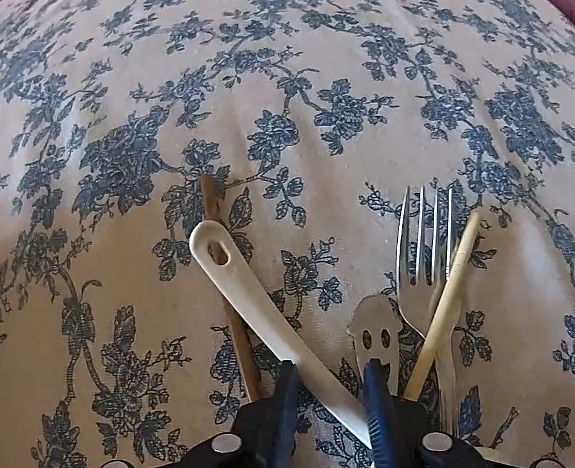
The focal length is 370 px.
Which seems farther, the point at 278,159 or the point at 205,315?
the point at 278,159

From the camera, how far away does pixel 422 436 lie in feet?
0.244

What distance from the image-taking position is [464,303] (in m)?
0.138

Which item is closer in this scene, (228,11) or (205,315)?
(205,315)

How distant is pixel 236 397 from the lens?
124mm

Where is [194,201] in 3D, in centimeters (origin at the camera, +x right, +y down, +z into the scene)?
(-4.2, -1.5, 16.3)

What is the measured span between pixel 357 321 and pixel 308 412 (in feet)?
0.128

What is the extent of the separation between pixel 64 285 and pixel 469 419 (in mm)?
180

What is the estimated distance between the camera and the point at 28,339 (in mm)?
135

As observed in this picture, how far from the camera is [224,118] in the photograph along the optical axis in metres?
0.187

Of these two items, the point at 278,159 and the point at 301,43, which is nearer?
the point at 278,159

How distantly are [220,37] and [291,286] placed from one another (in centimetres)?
18.2

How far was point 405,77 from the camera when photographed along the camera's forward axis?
0.204 metres

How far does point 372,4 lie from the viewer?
25.1 cm

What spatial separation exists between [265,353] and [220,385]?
2.1cm

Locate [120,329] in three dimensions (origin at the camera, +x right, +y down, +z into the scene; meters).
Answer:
(-0.069, 0.036, 0.137)

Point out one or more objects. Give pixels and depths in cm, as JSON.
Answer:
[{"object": "smiley-handled utensil", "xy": [375, 337], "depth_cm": 13.3}, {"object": "fork", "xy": [420, 300], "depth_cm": 13.9}, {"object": "pale chopstick", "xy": [445, 316], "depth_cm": 13.2}, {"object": "dark brown chopstick", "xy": [240, 342], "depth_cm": 13.4}, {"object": "white ladle", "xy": [266, 309], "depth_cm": 13.2}]

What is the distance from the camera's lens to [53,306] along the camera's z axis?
0.142m
